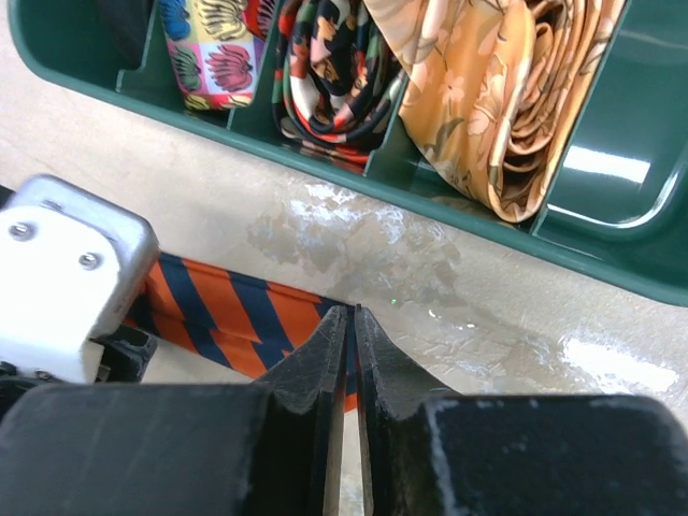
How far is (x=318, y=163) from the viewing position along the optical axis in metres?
0.146

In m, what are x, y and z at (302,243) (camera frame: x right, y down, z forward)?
(-0.029, -0.012, 0.248)

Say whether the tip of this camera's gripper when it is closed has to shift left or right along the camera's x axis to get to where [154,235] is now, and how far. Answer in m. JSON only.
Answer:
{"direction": "left", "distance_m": 0.065}

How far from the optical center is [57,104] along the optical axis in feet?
0.980

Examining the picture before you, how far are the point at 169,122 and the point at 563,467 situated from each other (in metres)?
0.176

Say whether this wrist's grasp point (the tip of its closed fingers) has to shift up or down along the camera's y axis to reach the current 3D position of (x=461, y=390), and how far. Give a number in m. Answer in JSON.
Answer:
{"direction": "down", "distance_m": 0.050}

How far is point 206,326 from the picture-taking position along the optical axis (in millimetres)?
273

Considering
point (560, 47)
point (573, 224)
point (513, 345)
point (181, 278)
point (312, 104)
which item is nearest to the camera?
point (560, 47)

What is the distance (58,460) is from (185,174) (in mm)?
264

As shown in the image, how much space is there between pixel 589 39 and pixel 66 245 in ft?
0.574

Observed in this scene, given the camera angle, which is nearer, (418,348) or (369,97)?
(369,97)

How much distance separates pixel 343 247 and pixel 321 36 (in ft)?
0.373

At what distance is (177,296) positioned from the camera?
0.897ft

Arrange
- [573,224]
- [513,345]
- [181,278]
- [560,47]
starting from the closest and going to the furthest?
[560,47]
[573,224]
[513,345]
[181,278]

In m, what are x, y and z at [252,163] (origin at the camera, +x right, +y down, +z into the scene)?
(-0.060, -0.060, 0.252)

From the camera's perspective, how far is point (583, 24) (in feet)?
0.444

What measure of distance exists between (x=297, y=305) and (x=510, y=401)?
0.220 m

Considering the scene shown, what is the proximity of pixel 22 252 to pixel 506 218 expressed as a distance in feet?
0.489

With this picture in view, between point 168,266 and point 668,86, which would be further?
point 168,266

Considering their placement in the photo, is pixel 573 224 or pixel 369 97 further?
pixel 573 224

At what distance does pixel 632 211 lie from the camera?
0.606 feet

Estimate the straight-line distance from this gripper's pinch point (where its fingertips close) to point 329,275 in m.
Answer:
0.097

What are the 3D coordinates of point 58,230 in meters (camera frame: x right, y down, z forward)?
(-0.087, -0.010, 0.123)

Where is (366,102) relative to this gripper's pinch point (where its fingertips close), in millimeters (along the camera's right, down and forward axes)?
(6, -77, 5)

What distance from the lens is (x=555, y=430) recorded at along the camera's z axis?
1.25 inches

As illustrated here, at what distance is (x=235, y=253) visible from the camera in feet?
0.868

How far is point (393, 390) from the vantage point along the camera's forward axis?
79 millimetres
